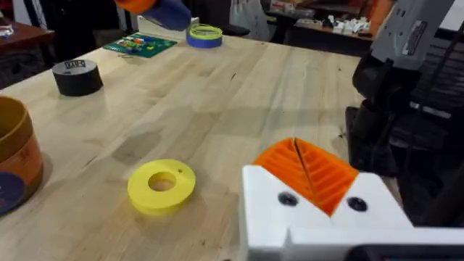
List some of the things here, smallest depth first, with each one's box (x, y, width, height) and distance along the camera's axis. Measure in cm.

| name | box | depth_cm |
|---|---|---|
| orange plastic jar | [0, 96, 44, 117] | 30.2 |
| yellow ring | [128, 160, 68, 55] | 32.7 |
| black tape roll | [52, 60, 51, 36] | 53.7 |
| green circuit board | [103, 33, 74, 25] | 81.7 |
| blue tape roll | [186, 33, 36, 16] | 85.4 |
| yellow wire coil | [189, 24, 34, 16] | 88.2 |
| white plastic bag | [230, 0, 40, 41] | 153.3 |

